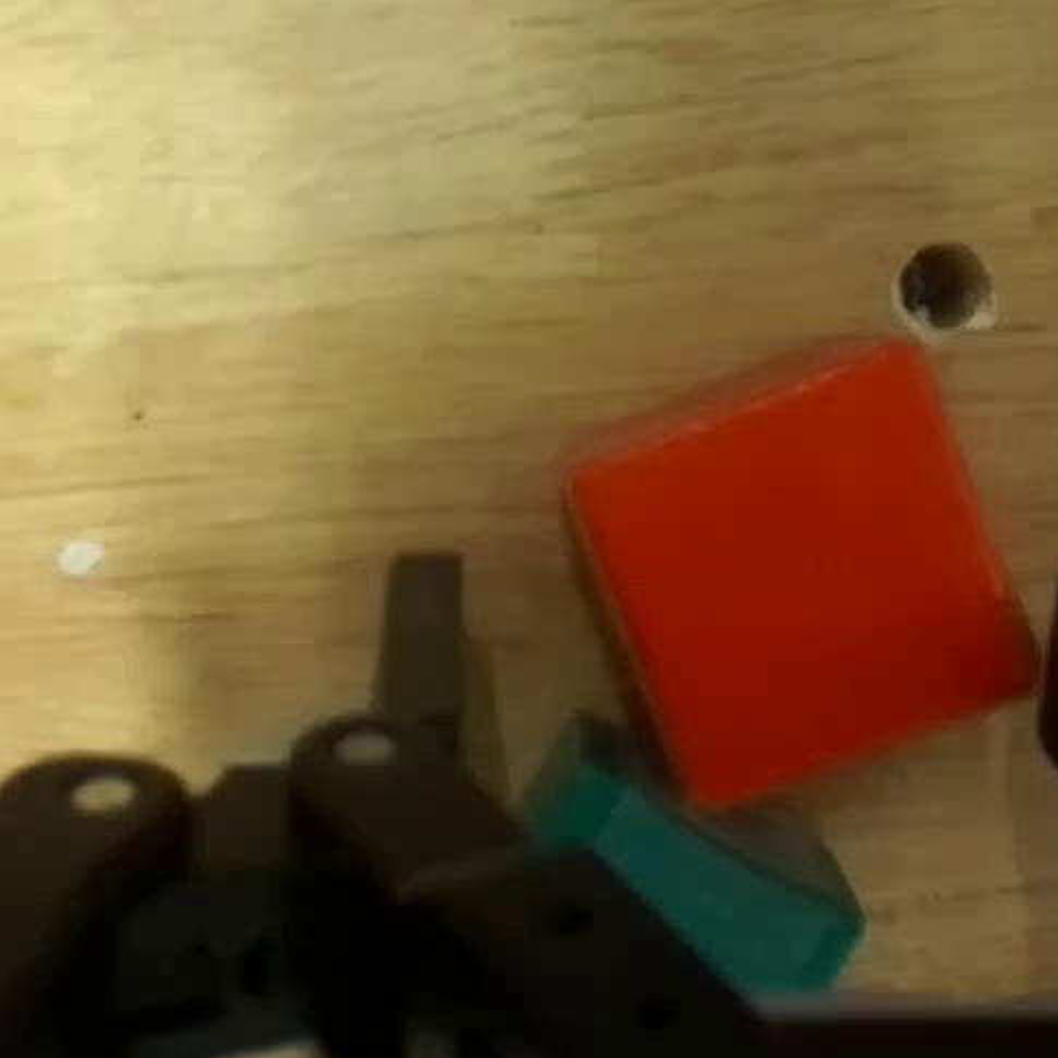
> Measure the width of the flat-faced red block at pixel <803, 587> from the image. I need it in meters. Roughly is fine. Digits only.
0.03
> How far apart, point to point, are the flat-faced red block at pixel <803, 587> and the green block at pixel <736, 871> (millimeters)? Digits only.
32
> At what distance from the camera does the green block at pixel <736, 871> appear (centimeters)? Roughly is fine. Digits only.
16
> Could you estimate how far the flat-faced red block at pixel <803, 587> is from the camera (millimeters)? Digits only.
146
